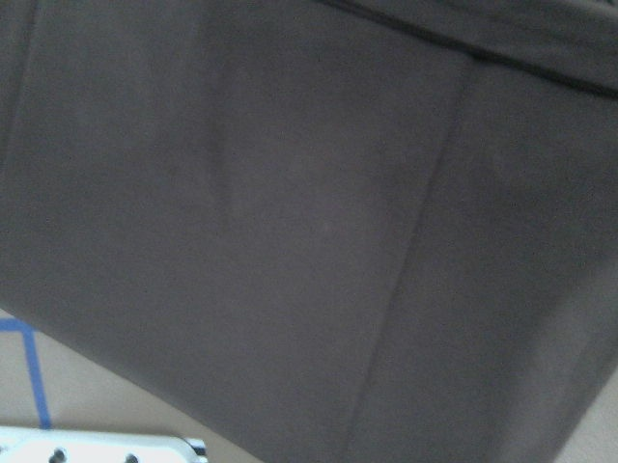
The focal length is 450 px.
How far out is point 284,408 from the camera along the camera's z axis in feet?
0.906

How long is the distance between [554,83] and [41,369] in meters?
0.370

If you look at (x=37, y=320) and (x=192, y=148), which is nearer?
(x=192, y=148)

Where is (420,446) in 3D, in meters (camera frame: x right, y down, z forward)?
(0.064, 0.125, 0.258)

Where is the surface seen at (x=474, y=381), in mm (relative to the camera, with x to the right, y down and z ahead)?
(91, 84, 247)

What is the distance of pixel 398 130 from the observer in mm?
242

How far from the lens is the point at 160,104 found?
27.0cm

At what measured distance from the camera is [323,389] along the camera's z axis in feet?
0.881

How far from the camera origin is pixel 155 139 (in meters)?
0.274

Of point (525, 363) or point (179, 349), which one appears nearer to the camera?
point (525, 363)

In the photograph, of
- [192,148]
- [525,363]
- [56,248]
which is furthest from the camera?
[56,248]

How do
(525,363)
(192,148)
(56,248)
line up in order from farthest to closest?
(56,248) → (192,148) → (525,363)

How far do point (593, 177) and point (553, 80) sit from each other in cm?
5.2

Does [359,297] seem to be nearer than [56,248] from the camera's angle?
Yes

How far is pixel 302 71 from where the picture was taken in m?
0.250

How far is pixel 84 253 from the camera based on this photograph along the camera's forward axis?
29.6 cm

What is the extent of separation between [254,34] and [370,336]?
185 millimetres

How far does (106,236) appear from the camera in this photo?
11.45 inches

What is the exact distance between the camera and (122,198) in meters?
0.284

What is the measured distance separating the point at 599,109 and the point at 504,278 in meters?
0.095

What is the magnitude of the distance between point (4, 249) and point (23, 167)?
2.43 inches

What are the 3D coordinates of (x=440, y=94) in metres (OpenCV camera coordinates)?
(0.069, -0.072, 0.235)

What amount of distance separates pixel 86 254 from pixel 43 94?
107 mm
